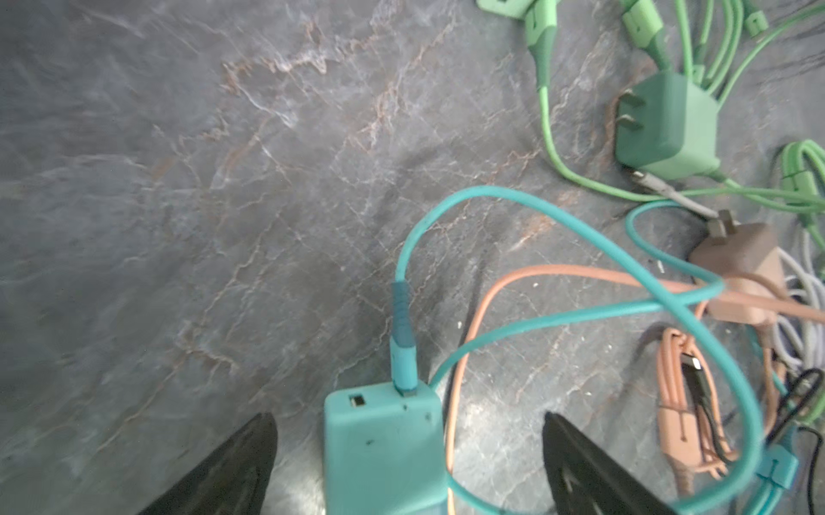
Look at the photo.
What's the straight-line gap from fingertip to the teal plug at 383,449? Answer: Something like 11 millimetres.
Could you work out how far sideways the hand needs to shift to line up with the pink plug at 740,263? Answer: It's 195 millimetres to the right.
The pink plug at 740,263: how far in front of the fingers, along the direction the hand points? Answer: 88 millimetres or so.
